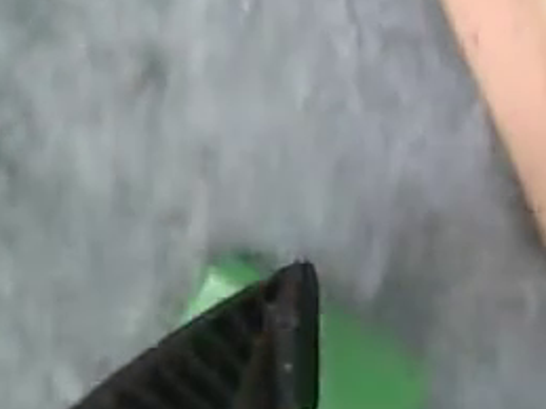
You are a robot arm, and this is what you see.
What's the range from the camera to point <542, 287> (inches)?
I'd say 5.6 in.
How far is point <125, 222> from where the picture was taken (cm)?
14.1 cm, roughly.
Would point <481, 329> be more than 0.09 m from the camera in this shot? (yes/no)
yes
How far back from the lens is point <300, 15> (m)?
I'd estimate 0.128 m.
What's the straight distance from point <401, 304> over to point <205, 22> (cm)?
I get 5.1 cm.
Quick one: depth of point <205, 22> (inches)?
That's 5.1 in.
